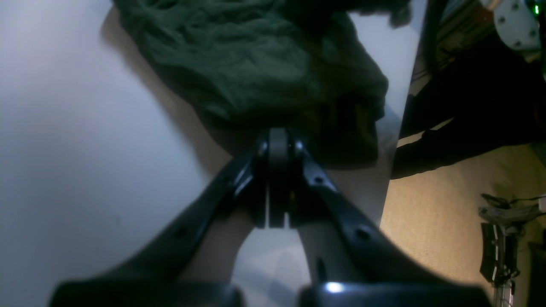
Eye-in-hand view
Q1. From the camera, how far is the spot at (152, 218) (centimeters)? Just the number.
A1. 16.0

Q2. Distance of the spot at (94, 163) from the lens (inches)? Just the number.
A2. 6.2

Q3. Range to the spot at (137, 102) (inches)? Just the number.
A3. 7.2

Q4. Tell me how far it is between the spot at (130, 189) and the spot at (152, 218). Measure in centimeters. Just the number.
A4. 2.5

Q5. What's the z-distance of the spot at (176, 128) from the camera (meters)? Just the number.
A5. 0.190

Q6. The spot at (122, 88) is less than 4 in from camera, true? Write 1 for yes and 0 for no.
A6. 0

